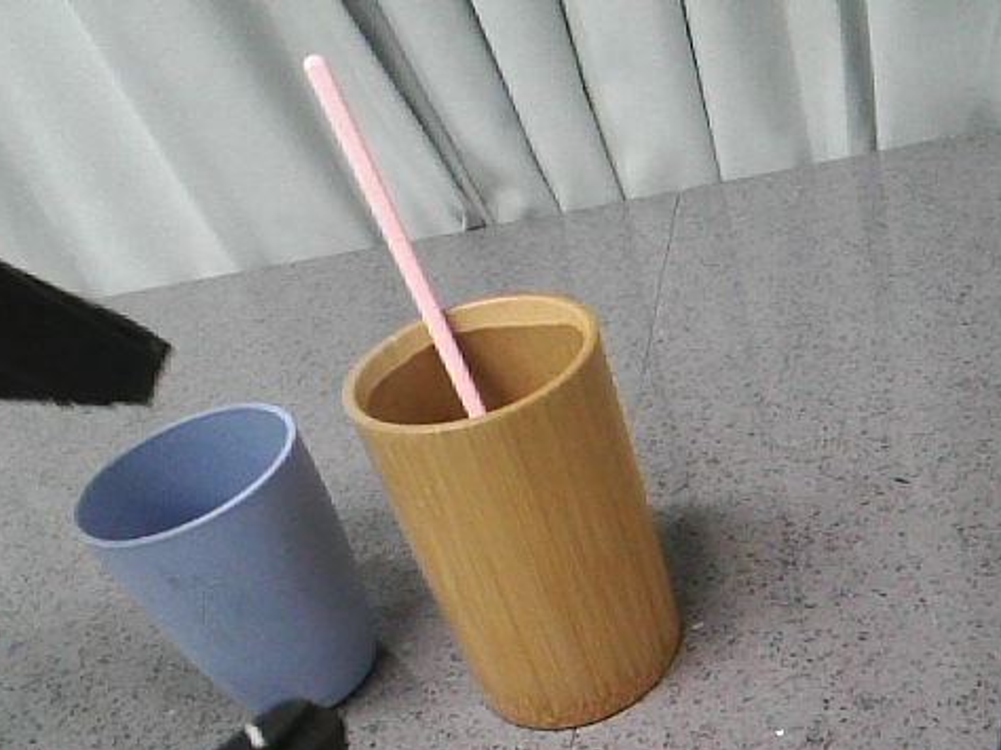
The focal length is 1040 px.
What's the camera depth reading for the blue cup at [214, 522]? Round it. Reply in plain English.
Answer: The depth of the blue cup at [214, 522] is 13 in.
gripper aperture needed for the bamboo cup at [518, 501]? Round it. Reply in plain English.
Answer: The span of the bamboo cup at [518, 501] from edge to edge is 3 in.
Actual length of the bamboo cup at [518, 501], please. Round it. Reply in plain English.
Answer: The span of the bamboo cup at [518, 501] along its longest direction is 6 in.
How far away from the viewer does the pale pink chopstick sit? Round it. Reply in plain English.
Answer: Seen from the camera, the pale pink chopstick lies at a depth of 12 in.
Give me the depth of the bamboo cup at [518, 501]. Round it. Reply in plain English.
Answer: Relative to the camera, the bamboo cup at [518, 501] sits at a depth of 12 in.
